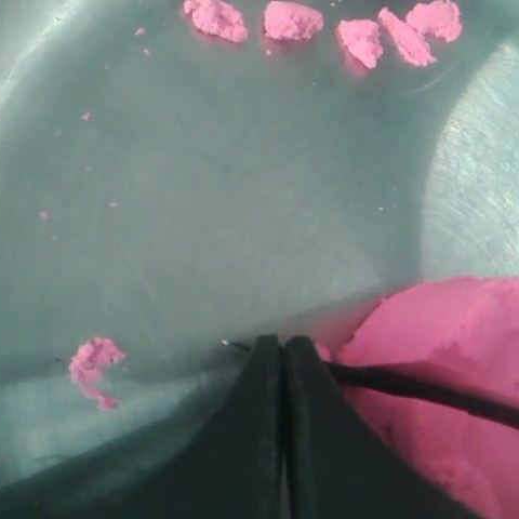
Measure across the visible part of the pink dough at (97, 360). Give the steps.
Real span ~ 1.2 cm
Opposite edges: (91, 397), (101, 337)
Span in pixels = sqrt((101 - 91)**2 + (397 - 337)**2) = 61 px
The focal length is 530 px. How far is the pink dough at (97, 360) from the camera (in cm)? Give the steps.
Depth = focal length * real span / span in pixels = 530 * 1.2 / 61 = 10.4 cm
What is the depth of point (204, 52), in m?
0.147
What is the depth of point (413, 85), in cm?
17.3
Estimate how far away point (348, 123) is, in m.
0.160
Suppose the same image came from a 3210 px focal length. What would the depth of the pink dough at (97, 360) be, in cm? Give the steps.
Depth = focal length * real span / span in pixels = 3210 * 1.2 / 61 = 63.1 cm
